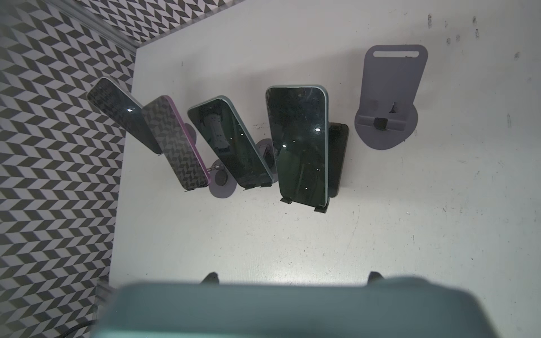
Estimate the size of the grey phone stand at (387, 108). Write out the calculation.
True span ≈ 13.4 cm
Edges: (381, 149), (398, 44)
Span in the image = √((398 - 381)² + (149 - 44)²) = 106 px
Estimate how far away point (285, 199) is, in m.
0.280
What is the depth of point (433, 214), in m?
0.250
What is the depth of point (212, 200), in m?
0.422
